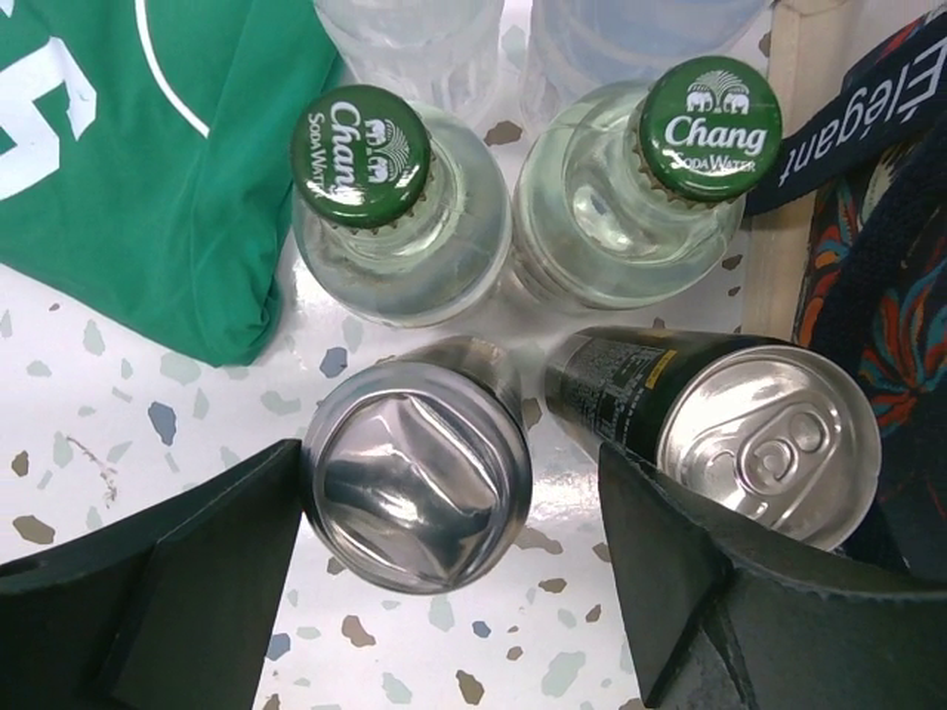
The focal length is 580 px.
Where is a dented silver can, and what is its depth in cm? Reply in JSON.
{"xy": [418, 485], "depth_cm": 12.6}
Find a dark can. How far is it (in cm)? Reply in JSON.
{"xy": [762, 441], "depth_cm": 12.8}
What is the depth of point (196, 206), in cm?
24.3
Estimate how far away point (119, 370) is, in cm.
27.8
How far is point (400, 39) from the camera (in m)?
0.169
